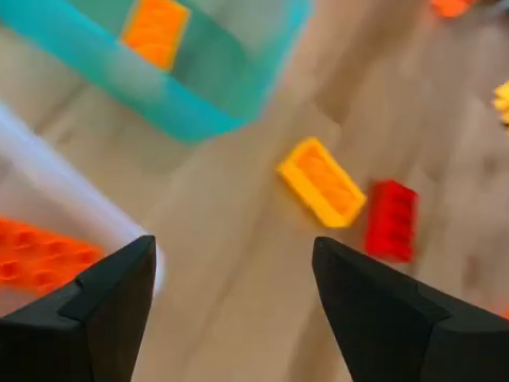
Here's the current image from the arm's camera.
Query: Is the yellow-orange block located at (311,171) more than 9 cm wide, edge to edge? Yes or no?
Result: no
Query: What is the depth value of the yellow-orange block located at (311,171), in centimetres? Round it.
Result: Close to 26 cm.
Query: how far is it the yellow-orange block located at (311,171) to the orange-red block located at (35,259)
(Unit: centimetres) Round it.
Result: The distance is about 19 cm.
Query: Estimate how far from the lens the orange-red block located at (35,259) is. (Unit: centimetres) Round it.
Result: It's roughly 18 cm from the lens.
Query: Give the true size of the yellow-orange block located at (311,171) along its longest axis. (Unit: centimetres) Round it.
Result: Around 7 cm, longest side.
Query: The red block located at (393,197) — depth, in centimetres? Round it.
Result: It's roughly 29 cm from the lens.
